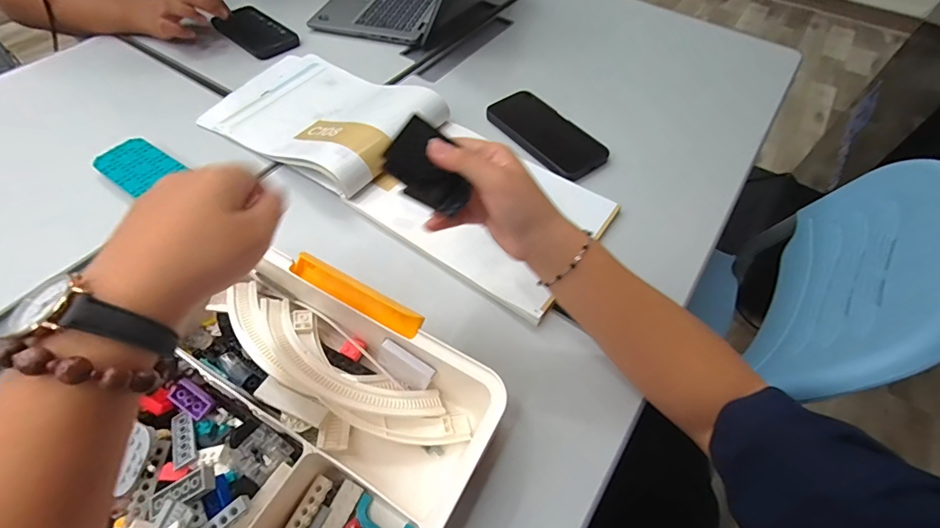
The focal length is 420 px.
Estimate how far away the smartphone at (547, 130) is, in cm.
57.0
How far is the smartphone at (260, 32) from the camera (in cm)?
70.2
